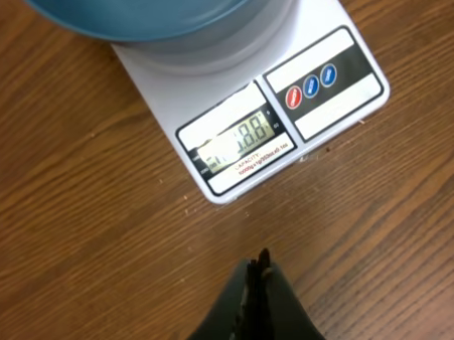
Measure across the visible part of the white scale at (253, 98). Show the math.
Actual size ≈ 14.9 cm
Opposite edges: (164, 129), (347, 16)
Size in the image = √((347 − 164)² + (129 − 16)²) = 215 px
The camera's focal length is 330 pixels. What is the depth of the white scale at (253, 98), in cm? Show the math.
Depth = focal length × actual size ÷ size in the image = 330 × 14.9 ÷ 215 = 22.9 cm
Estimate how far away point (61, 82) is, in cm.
25.5
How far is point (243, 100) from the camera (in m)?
0.227
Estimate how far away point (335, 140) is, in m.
0.243
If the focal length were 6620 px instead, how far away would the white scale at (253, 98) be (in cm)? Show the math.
Depth = focal length × actual size ÷ size in the image = 6620 × 14.9 ÷ 215 = 458.8 cm
